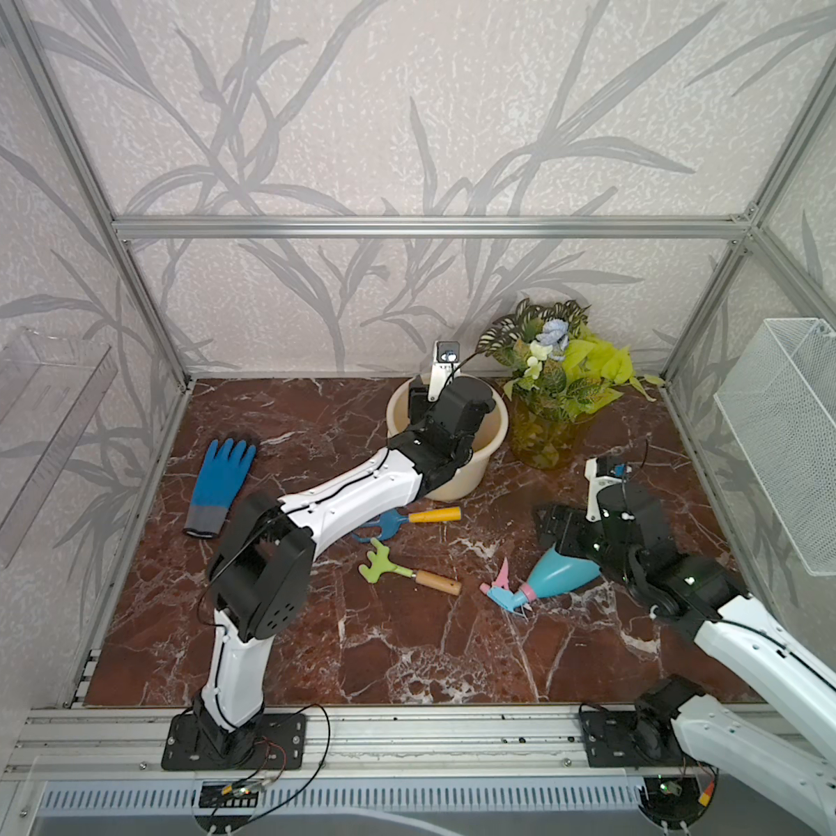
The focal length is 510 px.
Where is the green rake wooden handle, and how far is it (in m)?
(380, 562), 0.929 m
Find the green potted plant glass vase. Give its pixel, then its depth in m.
(561, 373), 0.938 m
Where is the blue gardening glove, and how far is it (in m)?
(221, 473), 1.045 m
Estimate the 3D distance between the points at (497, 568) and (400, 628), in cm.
20.3
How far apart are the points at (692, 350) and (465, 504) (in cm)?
64.7
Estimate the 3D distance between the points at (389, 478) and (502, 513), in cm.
46.5
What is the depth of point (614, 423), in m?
1.149
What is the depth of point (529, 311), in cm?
99.9
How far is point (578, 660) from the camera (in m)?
0.831
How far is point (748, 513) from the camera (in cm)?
100.8
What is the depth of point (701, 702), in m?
0.639
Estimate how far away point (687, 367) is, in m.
1.213
